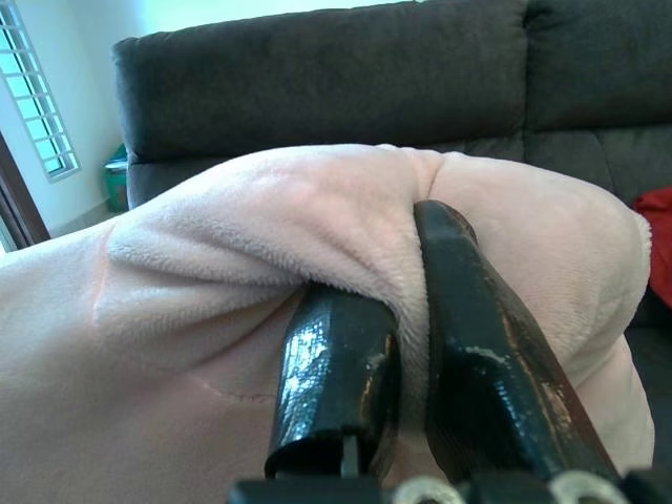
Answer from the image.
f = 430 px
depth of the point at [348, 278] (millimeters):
61
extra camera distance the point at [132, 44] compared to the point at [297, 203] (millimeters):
632
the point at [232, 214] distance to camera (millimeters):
70
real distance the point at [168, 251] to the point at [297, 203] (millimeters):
26
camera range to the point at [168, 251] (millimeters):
75
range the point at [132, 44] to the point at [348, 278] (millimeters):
798
